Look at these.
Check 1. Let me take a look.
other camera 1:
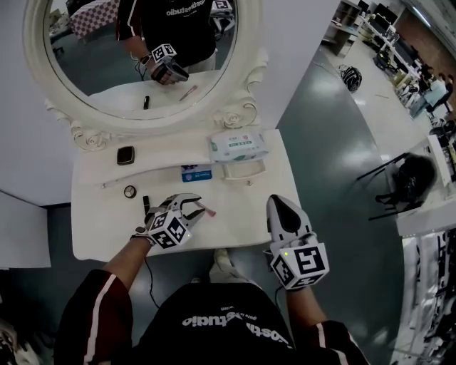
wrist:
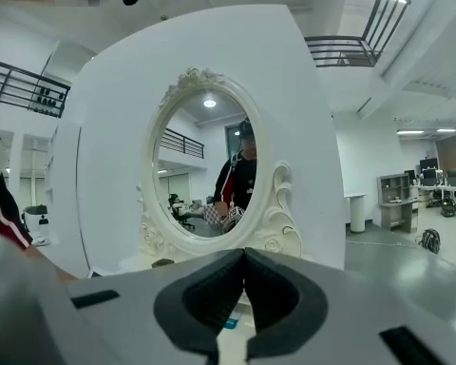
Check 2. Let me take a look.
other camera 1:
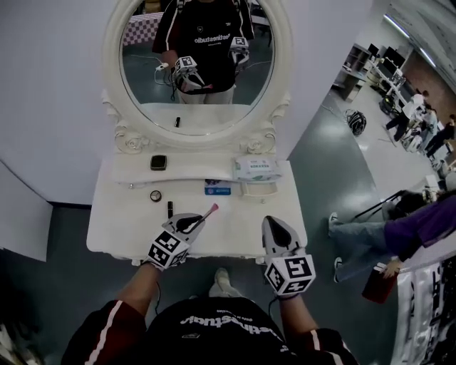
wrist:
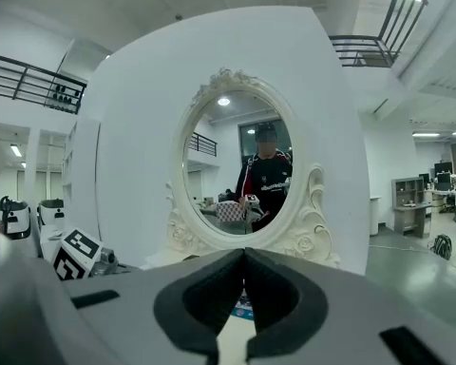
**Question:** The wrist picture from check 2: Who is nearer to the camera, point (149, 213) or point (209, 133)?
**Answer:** Point (209, 133).

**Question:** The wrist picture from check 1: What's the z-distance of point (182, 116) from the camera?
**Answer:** ~571mm.

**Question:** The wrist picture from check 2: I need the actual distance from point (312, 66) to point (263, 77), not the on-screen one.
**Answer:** ~191mm.

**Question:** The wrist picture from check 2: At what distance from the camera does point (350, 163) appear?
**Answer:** ~357mm.

